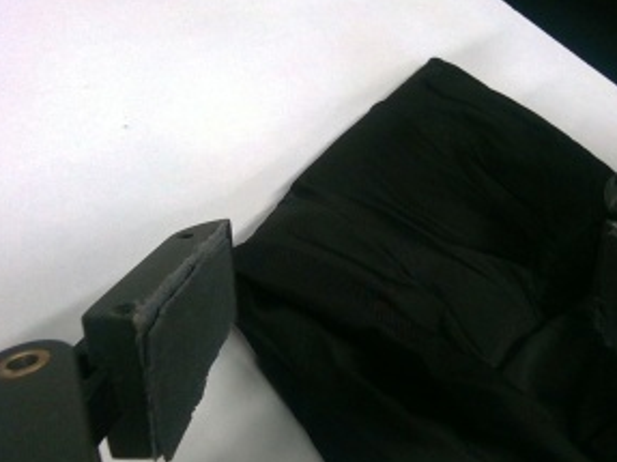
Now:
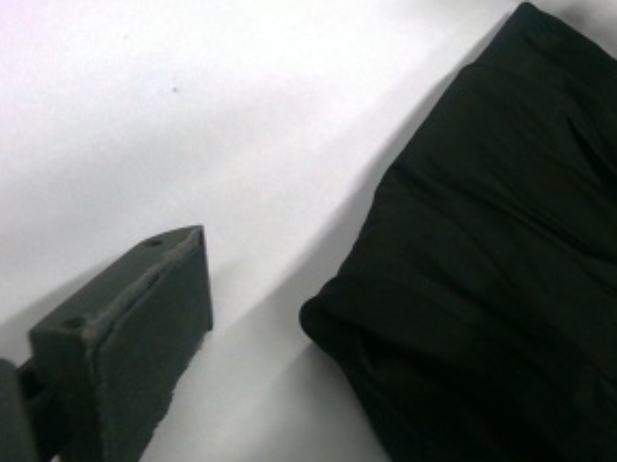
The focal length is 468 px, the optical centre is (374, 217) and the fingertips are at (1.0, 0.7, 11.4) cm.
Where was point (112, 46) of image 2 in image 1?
[75, 93]
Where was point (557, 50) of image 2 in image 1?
[457, 94]
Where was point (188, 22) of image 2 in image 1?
[140, 75]
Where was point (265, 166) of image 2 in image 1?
[197, 185]
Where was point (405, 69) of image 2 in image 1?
[325, 110]
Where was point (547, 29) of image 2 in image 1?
[450, 77]
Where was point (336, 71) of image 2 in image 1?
[266, 113]
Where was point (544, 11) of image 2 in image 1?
[452, 64]
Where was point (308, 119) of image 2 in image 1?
[239, 150]
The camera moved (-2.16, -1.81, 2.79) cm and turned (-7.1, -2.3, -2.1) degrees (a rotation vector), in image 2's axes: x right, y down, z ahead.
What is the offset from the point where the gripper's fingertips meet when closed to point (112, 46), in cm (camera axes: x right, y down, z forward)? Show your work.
Same point in image 1: (75, 93)
Lens distortion: small
Corrected for the turn = (75, 93) rotated by (7.1, 2.3, 2.1) degrees = (95, 22)
Shift in y = 22 - 46 = -24 px
Pixels from centre = 22 - 217 = -195 px
Depth = (focal length × move down - pixels from centre × move ahead) / shift = (468 × (-1.81) - (-195) × 2.79) / (-24) = (-847.08 - (-544.05)) / (-24) = -303.03 / (-24) = 12.6 cm
Right of the camera = (x - centre x) × depth / focal length = (112 - 374) × 12.6 / 468 = -7.1 cm
Down from the camera = (y - centre y) × depth / focal length = (46 - 217) × 12.6 / 468 = -4.6 cm
Offset = (right, down, depth) - fingertips = (-7.1, -4.6, 12.6) - (1.0, 0.7, 11.4) = (-8.1, -5.3, 1.2) cm
Between the fingers? no
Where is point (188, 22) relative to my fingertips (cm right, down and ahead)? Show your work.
Same point in image 1: (140, 75)
Lens distortion: small
Corrected for the turn = (140, 75) rotated by (7.1, 2.3, 2.1) degrees = (159, 4)
Shift in x = 159 - 188 = -29 px
Pixels from centre = 159 - 374 = -215 px
Depth = (focal length × move right - pixels from centre × move ahead) / shift = (468 × (-2.16) - (-215) × 2.79) / (-29) = (-1010.88 - (-599.85)) / (-29) = -411.03 / (-29) = 14.2 cm
Right of the camera = (x - centre x) × depth / focal length = (188 - 374) × 14.2 / 468 = -5.6 cm
Down from the camera = (y - centre y) × depth / focal length = (22 - 217) × 14.2 / 468 = -5.9 cm
Offset = (right, down, depth) - fingertips = (-5.6, -5.9, 14.2) - (1.0, 0.7, 11.4) = (-6.6, -6.6, 2.8) cm
Between the fingers? no
